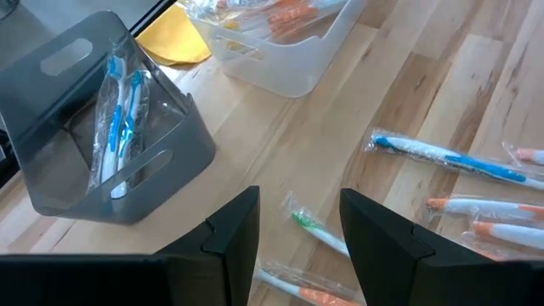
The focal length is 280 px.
### Is the green toothbrush at (321, 234) inside 0.09 metres of the manipulator's finger tips?
no

